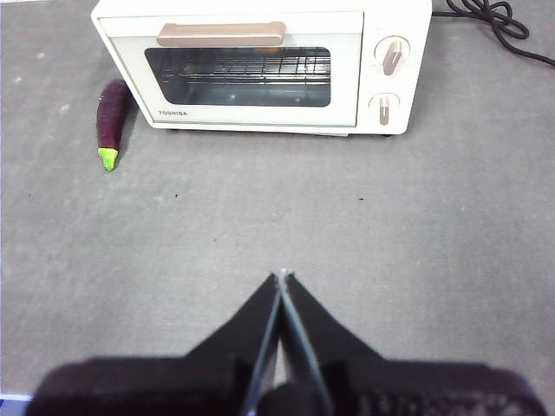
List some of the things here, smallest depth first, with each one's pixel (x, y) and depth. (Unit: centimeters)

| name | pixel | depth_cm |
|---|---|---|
| white toaster oven | [340, 67] | 44.4 |
| purple eggplant | [114, 100] | 60.3 |

